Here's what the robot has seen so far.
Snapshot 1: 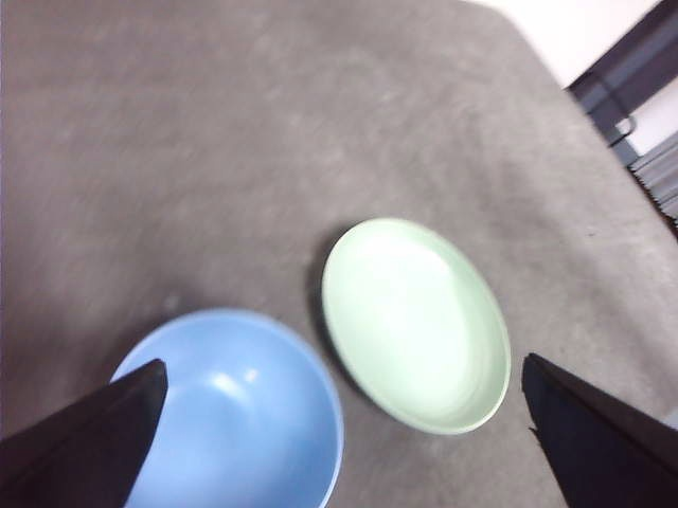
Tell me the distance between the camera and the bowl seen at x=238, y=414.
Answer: around 323 millimetres
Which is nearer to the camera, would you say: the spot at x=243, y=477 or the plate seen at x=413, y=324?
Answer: the spot at x=243, y=477
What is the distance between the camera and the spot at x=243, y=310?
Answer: around 368 millimetres
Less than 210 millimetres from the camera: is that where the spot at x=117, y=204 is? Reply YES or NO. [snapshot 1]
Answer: NO
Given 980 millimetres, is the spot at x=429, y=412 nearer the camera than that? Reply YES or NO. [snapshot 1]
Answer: YES
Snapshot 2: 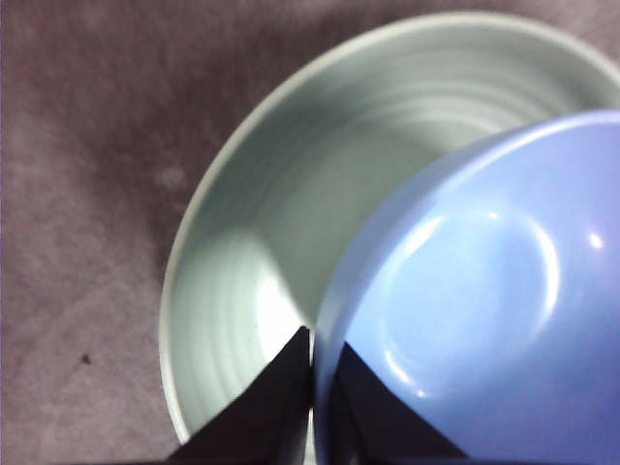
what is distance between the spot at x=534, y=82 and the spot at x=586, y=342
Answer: around 96 millimetres
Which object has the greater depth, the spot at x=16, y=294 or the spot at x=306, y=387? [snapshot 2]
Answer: the spot at x=16, y=294
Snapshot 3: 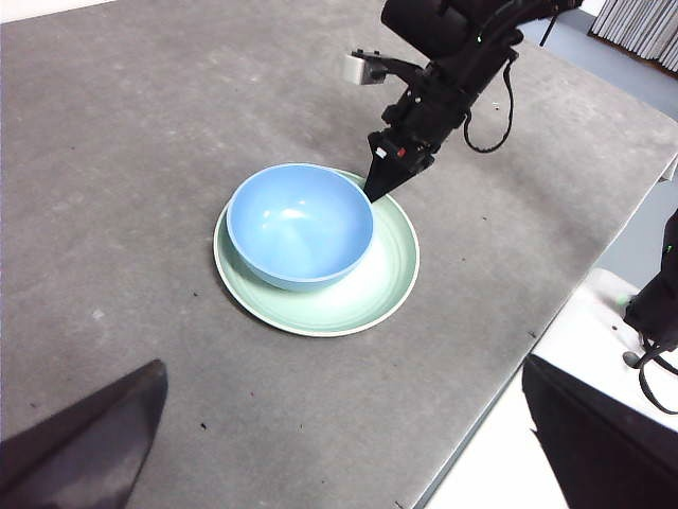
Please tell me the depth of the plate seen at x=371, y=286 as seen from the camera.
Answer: around 482 millimetres
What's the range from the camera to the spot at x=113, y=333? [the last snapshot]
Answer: around 401 millimetres
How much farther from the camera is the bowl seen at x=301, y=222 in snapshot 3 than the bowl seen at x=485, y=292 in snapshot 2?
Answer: 341 millimetres
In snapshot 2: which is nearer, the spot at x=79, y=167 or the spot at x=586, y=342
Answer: the spot at x=79, y=167
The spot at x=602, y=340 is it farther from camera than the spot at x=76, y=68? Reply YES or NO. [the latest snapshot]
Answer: NO
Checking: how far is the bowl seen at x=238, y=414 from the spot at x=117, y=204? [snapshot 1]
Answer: around 177 millimetres
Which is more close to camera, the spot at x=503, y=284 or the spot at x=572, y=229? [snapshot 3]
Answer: the spot at x=503, y=284
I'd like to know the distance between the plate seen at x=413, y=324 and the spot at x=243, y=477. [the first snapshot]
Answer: around 201 millimetres
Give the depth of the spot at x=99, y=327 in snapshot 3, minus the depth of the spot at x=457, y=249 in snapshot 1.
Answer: -143 millimetres
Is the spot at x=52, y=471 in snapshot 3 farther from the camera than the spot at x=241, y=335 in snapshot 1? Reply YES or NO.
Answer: NO
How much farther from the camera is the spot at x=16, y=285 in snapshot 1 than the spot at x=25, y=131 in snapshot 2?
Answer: 162 millimetres
